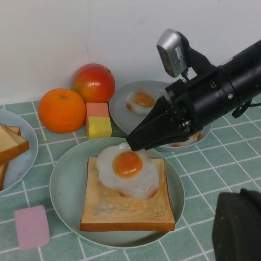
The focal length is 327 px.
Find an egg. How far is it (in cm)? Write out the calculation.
Location: (128, 170)
Edges: (97, 158), (158, 181)
Span in the image = √((158 − 97)² + (181 − 158)²) = 65 px
True span ≈ 8.8 cm
Depth = focal length × true span / span in the image = 327 × 8.8 / 65 = 44.3 cm
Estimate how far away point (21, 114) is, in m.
0.573
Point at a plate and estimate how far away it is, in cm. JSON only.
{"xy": [66, 188], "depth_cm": 47.2}
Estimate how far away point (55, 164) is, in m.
0.499
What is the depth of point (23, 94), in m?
0.589
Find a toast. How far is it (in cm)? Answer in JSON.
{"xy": [125, 211], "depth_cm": 40.2}
